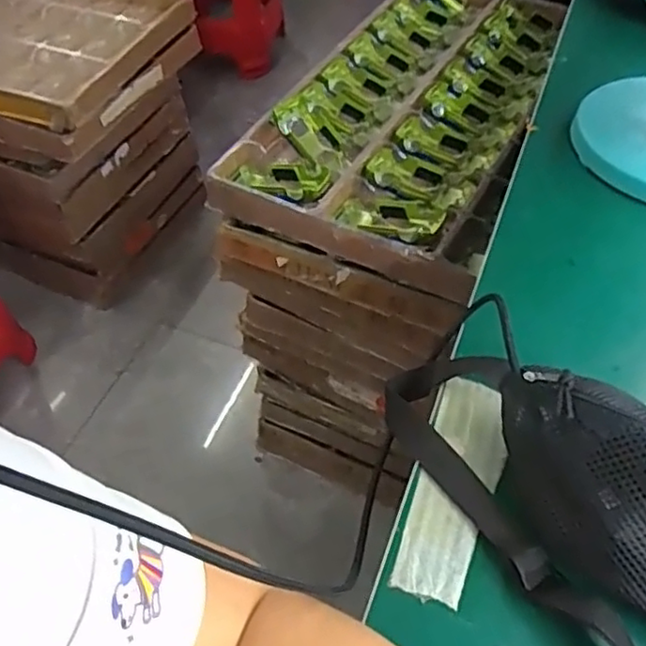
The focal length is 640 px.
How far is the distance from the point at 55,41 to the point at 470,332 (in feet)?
3.765

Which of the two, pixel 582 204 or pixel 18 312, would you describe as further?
pixel 18 312

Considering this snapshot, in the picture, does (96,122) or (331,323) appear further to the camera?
(96,122)

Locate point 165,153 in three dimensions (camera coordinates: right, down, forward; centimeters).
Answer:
(-36.9, -39.2, 150.8)

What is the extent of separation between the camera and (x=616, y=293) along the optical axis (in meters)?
0.554

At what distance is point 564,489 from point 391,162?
533 millimetres

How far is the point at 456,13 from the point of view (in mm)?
1068

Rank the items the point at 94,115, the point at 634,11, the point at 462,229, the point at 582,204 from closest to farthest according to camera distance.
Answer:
the point at 582,204, the point at 462,229, the point at 634,11, the point at 94,115

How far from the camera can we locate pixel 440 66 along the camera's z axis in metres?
0.940

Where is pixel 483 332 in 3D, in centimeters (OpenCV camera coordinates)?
(12.3, 0.9, 49.9)

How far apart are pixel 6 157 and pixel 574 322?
3.544 feet

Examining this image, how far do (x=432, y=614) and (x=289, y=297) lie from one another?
542 millimetres

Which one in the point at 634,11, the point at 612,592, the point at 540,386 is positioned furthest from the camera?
the point at 634,11

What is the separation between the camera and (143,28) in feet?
4.253

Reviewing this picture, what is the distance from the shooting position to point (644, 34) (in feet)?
2.563

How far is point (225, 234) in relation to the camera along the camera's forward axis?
0.808m

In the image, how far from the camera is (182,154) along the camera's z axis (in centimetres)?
156.5

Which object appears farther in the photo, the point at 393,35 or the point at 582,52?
the point at 393,35

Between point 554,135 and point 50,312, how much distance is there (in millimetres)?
1156

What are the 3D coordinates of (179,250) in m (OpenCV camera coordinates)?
(-0.359, -0.178, 1.596)

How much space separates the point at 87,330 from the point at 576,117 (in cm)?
110.3

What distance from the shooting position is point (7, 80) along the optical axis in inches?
48.77

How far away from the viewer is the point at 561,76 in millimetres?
764
